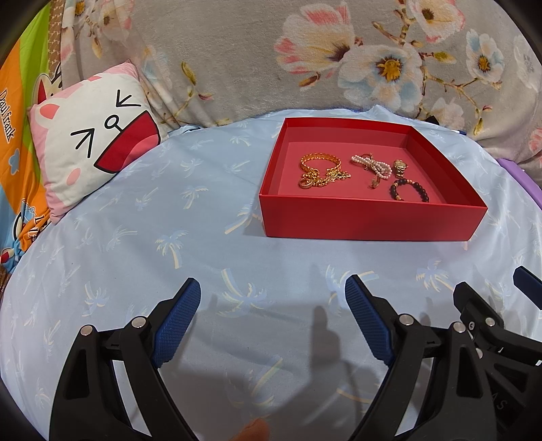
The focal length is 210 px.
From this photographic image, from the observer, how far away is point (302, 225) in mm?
182

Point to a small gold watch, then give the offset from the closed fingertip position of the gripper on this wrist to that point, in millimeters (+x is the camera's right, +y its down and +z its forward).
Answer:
(400, 166), offset (187, -112, 122)

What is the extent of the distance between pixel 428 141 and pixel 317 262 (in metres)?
0.27

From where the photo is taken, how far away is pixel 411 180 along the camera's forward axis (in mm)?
241

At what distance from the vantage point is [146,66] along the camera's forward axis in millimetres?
380

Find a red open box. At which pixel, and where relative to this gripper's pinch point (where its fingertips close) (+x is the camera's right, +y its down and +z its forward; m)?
[369, 221], offset (0.085, -0.034, 0.035)

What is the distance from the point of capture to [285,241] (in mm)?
195

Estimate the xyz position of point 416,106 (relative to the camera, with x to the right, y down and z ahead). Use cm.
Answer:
(37.5, -29.5, 38.1)

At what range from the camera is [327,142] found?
35.3cm

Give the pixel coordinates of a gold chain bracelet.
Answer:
(320, 168)

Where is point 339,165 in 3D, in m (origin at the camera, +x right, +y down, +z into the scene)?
(0.095, -0.077, 0.274)

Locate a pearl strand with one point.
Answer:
(371,166)

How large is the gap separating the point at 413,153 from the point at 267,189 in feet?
0.97

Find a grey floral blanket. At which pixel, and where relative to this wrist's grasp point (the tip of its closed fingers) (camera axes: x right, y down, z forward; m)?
(305, 58), offset (0.075, -0.391, 0.222)

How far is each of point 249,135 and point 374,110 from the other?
0.30 meters

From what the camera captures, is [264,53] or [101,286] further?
[264,53]

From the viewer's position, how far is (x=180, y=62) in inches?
14.37

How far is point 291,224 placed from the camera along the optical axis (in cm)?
18.4

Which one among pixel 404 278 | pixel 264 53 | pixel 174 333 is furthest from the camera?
pixel 264 53

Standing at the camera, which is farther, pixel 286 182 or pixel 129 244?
pixel 286 182

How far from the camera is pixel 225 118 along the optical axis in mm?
493

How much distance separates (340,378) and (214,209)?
8.45 inches

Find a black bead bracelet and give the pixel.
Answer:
(408, 190)
